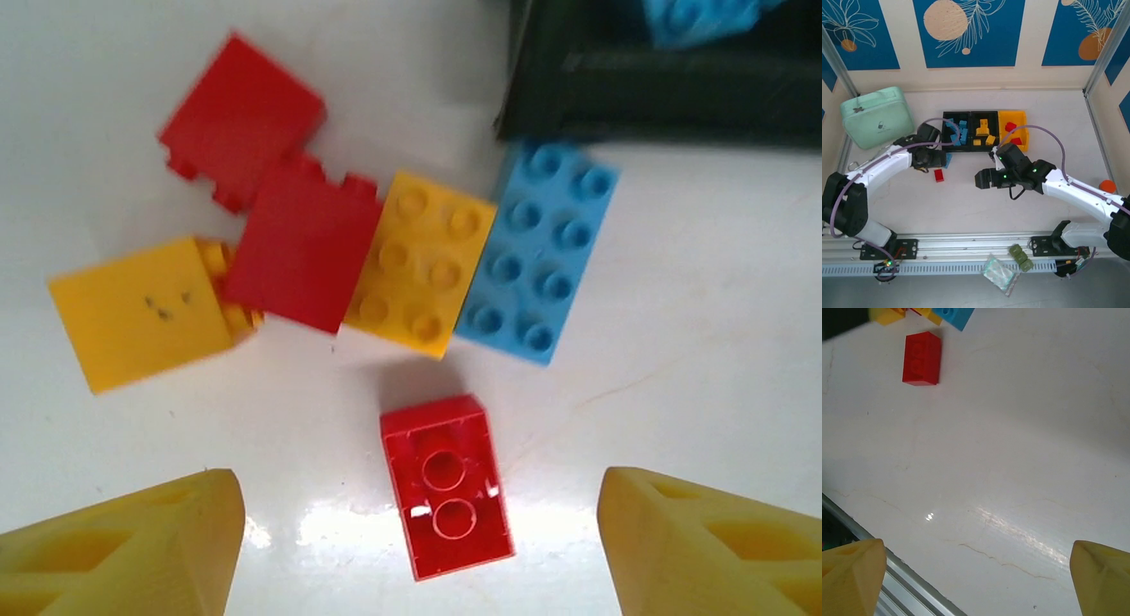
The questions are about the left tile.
Question: Report the longest visible dimension of the lone red brick at [447, 485].
1: 1.4 cm
2: 5.1 cm
3: 2.6 cm
4: 0.7 cm
Answer: 2: 5.1 cm

Question: would the lone red brick at [447, 485] be more than 5 cm across
1: Yes
2: No
Answer: 2: No

Question: Camera distance of the lone red brick at [447, 485]?
1: 7.9 cm
2: 14.8 cm
Answer: 2: 14.8 cm

